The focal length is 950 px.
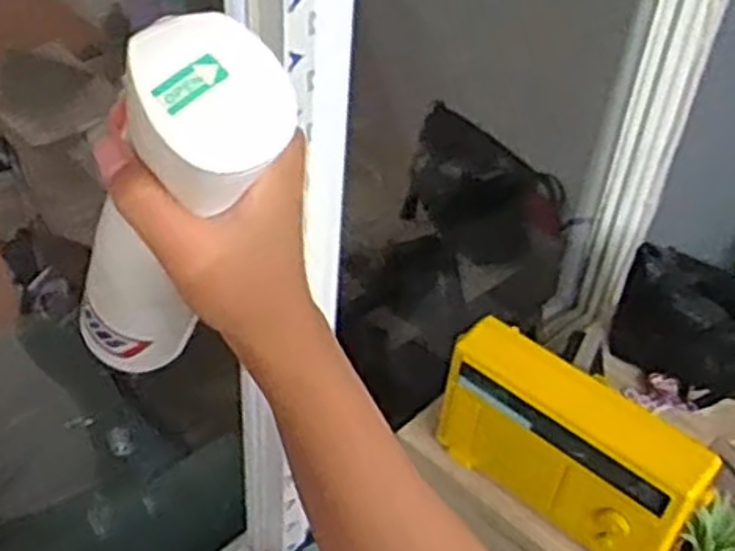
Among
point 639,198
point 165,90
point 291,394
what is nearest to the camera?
point 165,90

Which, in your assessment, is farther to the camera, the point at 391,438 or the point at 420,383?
the point at 420,383

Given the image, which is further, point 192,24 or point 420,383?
point 420,383

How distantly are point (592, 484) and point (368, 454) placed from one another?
651 millimetres

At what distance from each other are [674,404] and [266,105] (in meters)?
1.277

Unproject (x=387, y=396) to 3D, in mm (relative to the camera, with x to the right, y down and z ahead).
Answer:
(34, 218, 1708)

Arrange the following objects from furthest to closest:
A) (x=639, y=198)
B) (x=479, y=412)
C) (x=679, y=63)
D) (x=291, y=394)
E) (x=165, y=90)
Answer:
(x=639, y=198) > (x=679, y=63) > (x=479, y=412) > (x=291, y=394) > (x=165, y=90)

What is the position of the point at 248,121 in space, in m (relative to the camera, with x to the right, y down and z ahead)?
(-0.038, -0.049, 0.298)

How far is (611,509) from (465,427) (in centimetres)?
17.8

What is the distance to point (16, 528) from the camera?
5.729ft

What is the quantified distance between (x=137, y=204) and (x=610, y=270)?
1.460m

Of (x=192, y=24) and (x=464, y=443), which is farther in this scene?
(x=464, y=443)

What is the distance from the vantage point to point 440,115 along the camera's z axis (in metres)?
1.777

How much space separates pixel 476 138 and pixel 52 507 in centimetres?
108.5

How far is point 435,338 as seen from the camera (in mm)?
1641

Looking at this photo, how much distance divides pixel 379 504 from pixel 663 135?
49.52 inches

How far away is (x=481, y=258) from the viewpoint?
6.090ft

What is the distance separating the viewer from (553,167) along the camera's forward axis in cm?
258.3

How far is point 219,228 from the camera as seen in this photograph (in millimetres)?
326

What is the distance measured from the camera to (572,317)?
1.765 metres

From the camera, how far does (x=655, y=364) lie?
4.962ft

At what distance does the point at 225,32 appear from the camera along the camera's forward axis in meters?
0.306

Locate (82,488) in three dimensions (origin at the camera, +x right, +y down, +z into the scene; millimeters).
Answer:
(-574, 431, 1869)
